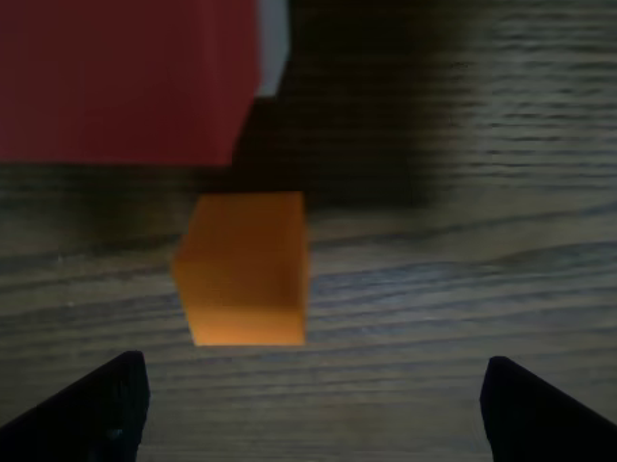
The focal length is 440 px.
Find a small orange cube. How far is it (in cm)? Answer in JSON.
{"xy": [244, 270], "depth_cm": 8.9}
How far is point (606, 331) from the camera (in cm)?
13.1
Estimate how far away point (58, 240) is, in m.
0.119
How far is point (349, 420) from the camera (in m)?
0.164
